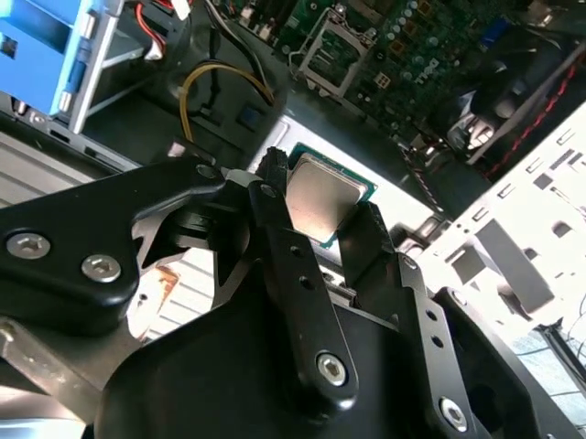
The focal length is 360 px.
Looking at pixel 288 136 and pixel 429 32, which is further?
pixel 429 32

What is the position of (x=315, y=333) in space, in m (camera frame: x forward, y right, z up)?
(0.070, 0.005, -0.023)

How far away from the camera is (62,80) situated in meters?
0.209

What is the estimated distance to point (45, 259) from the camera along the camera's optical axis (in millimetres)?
64

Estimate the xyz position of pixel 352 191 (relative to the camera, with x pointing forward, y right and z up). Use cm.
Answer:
(14.8, 2.5, 1.0)

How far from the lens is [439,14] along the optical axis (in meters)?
0.316

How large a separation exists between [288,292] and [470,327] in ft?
0.208

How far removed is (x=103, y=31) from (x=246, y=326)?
20.0cm

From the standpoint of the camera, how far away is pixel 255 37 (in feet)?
1.099

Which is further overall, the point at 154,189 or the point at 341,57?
the point at 341,57

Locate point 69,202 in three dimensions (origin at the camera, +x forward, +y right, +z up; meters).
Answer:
(0.077, -0.048, 0.003)

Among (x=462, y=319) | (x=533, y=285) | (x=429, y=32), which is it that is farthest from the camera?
(x=533, y=285)

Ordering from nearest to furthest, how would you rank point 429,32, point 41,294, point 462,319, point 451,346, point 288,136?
point 41,294
point 451,346
point 462,319
point 288,136
point 429,32

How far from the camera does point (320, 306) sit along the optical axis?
7.7 cm

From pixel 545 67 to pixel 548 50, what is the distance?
0.014 m

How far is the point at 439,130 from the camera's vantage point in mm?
299

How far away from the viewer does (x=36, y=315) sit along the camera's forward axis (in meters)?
0.064

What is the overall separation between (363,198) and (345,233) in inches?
0.71

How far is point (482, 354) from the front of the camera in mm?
100

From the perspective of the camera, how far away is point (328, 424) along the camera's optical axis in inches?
2.47

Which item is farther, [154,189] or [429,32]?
[429,32]

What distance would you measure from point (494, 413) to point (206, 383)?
0.077m

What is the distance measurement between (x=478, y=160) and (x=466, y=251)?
25.8cm
